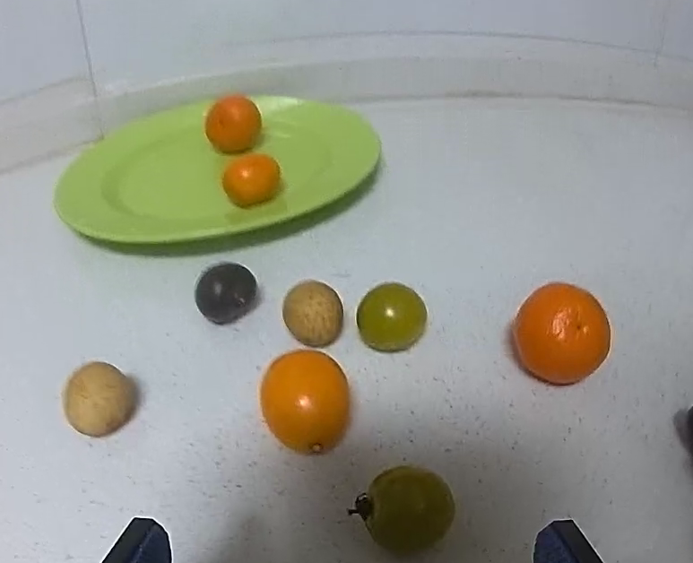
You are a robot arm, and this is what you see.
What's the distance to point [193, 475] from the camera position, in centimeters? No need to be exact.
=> Point [193, 475] sits about 18 centimeters away.
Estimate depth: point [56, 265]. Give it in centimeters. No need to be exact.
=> I'd estimate 29 centimeters.
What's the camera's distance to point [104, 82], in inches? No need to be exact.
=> 17 inches or so.
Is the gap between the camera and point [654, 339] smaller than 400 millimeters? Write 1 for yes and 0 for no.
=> 1
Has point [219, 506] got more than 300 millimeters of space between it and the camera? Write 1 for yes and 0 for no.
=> 0
